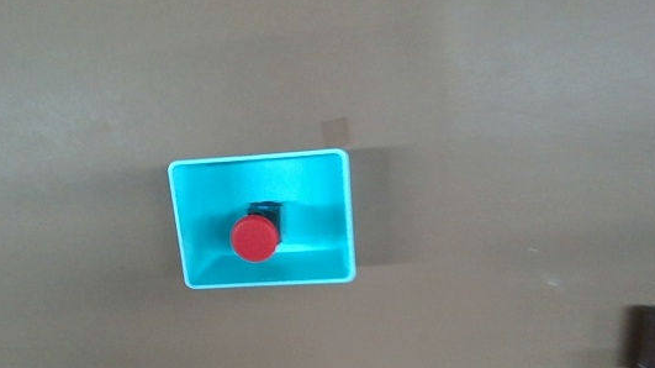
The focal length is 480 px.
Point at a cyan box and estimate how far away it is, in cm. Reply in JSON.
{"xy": [214, 190], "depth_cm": 46.0}
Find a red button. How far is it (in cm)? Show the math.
Location: (255, 236)
Edge pixels: (231, 238), (279, 238)
Size in pixels = 279 - 231 = 48 px
True size ≈ 3.9 cm
Depth = focal length · true size / size in pixels = 480 · 3.9 / 48 = 39.0 cm
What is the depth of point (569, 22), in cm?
39.7
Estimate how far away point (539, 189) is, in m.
0.433
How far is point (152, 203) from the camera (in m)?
0.468
